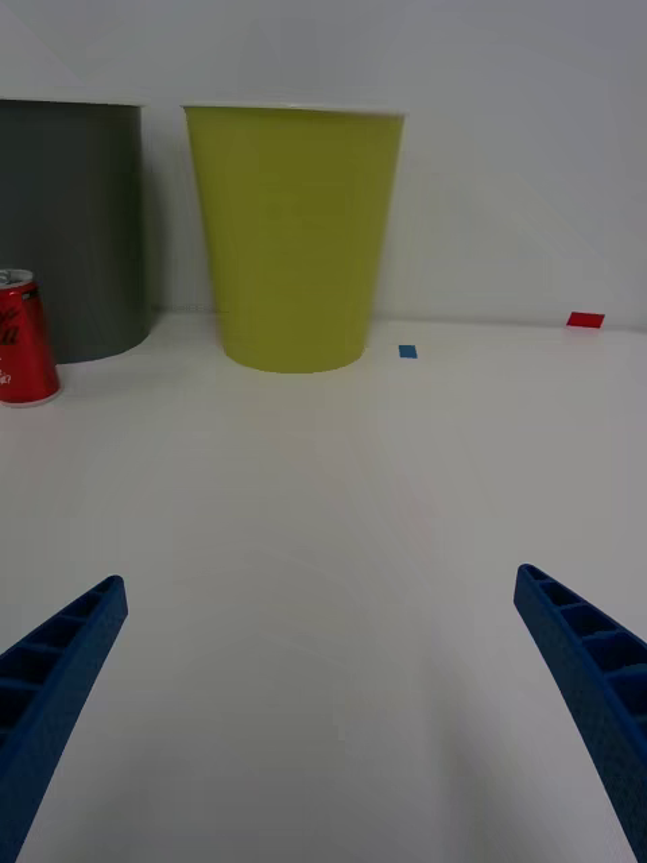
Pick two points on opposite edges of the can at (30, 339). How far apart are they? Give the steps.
Actual size ≈ 10.9 cm
Endpoints: (30, 271), (30, 402)
Size in the image = 402 − 271 = 131 px
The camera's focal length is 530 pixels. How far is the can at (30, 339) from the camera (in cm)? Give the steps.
Depth = focal length × actual size ÷ size in the image = 530 × 10.9 ÷ 131 = 44.1 cm
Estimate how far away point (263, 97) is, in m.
0.56
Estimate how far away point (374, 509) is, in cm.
35.5
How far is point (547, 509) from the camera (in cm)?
36.0
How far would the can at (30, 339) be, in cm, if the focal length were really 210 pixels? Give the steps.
Depth = focal length × actual size ÷ size in the image = 210 × 10.9 ÷ 131 = 17.5 cm
